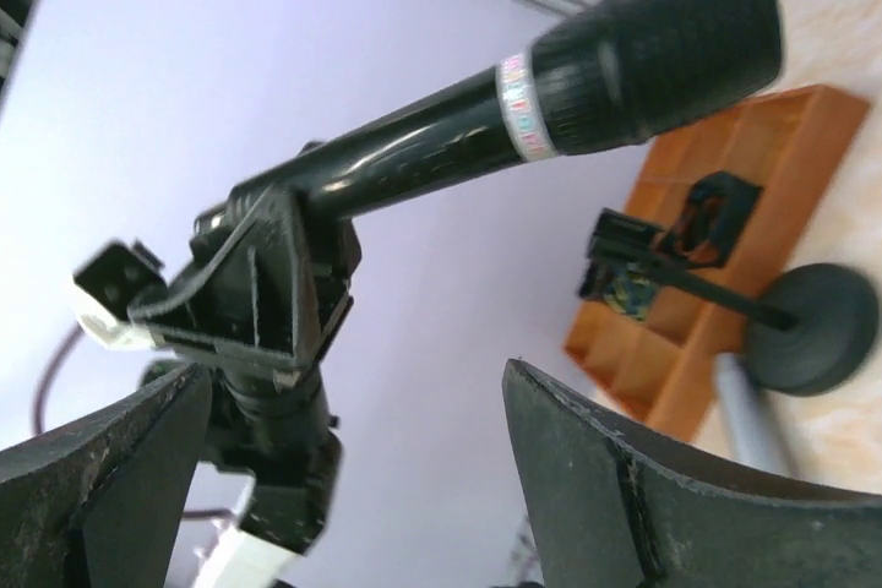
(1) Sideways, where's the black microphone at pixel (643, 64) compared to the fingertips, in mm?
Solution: Just about 76 mm right.
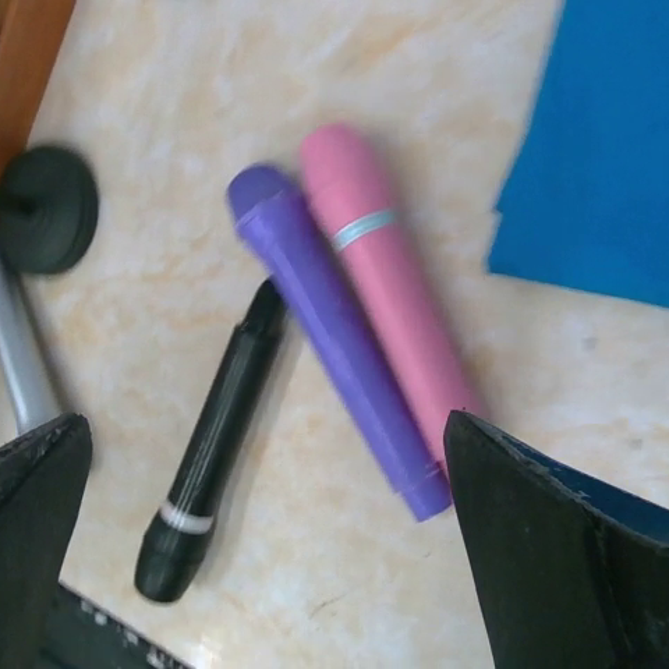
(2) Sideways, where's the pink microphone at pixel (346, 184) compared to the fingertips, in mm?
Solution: Just about 40 mm right.
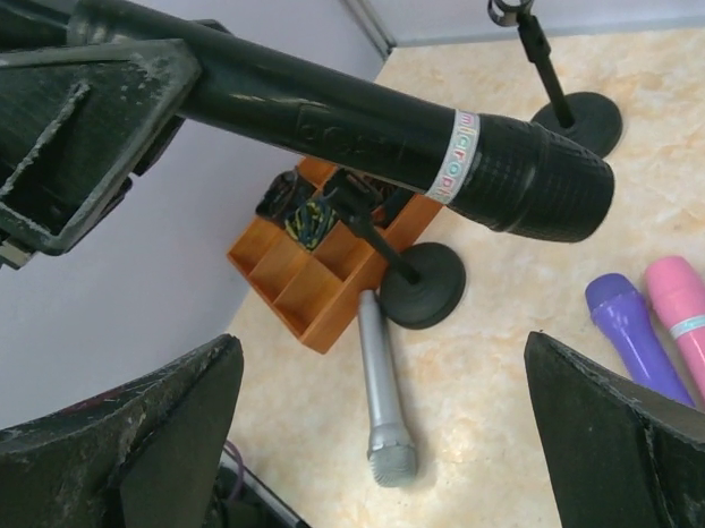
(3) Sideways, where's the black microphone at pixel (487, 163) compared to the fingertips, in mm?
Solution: Just about 37 mm right.
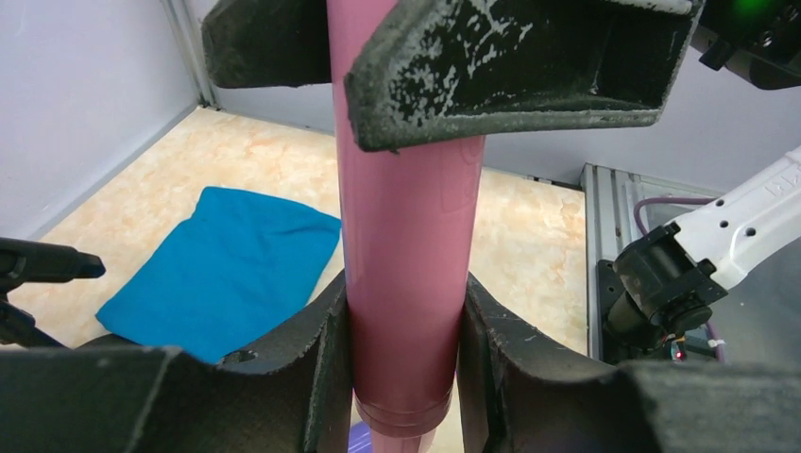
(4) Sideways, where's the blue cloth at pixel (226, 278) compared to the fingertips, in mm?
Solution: Just about 216 mm left.
